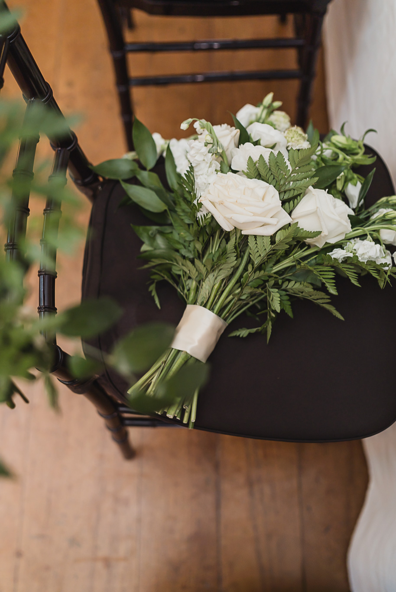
> The white rose @ x=244, y=205 — depth? Reply in plain English.
62.2 centimetres from the camera.
> The ivory satin ribbon @ x=198, y=332 — depth? Reply in plain English.
67.9 centimetres from the camera.
> The flower stem @ x=232, y=281 — depth? Reply in plain English.
68.5 centimetres from the camera.
> The chair leg @ x=309, y=65 — depth? Reply in plain English.
105.4 centimetres from the camera.
> The spot at pixel x=169, y=204 — depth? Reply in plain English.
76.3 centimetres from the camera.
> The spot at pixel x=221, y=187 — depth? Reply in plain English.
63.4 centimetres from the camera.
